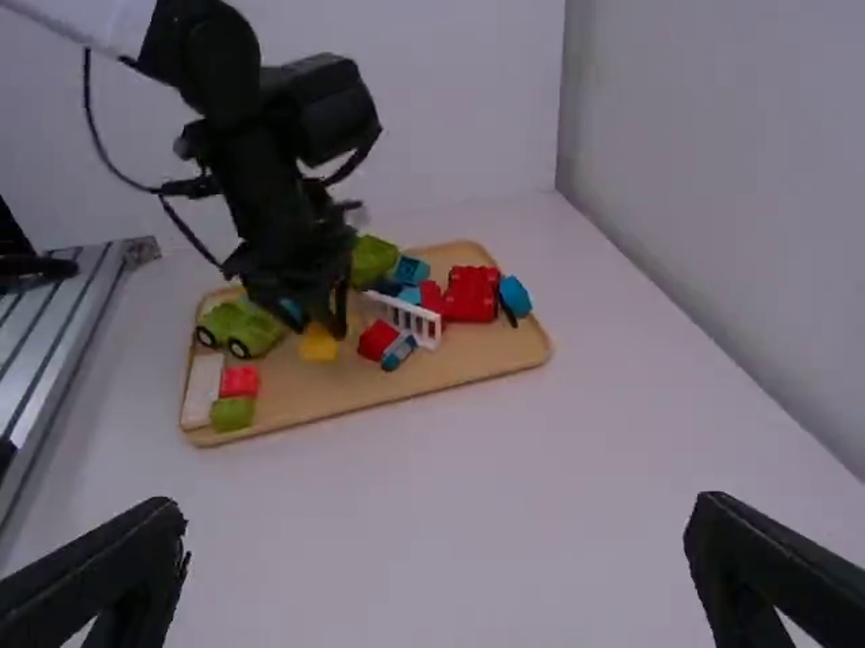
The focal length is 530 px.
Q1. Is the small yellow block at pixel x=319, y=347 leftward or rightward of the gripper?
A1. left

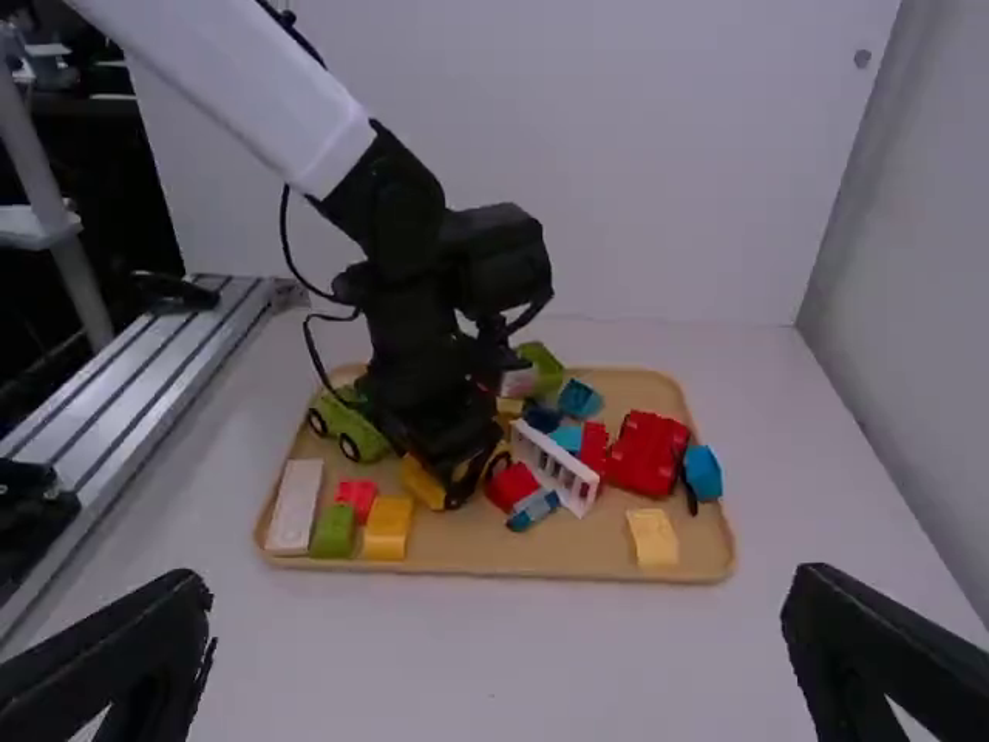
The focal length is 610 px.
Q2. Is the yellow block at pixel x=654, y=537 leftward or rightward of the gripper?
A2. right

